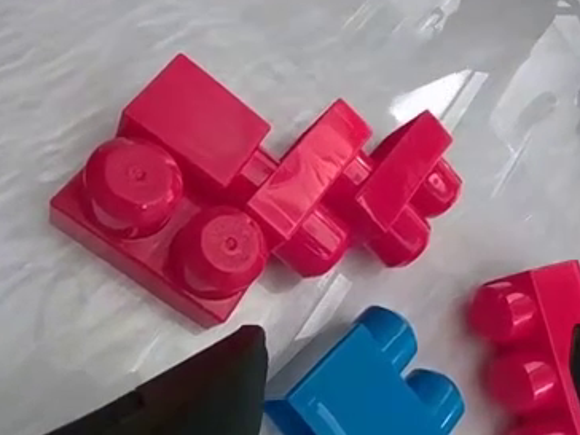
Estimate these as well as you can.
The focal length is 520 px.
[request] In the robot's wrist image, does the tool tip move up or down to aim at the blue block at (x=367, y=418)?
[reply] down
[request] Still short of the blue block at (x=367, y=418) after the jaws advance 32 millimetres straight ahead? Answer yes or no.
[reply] Yes
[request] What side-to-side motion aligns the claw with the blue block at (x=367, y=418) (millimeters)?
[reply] 10 left
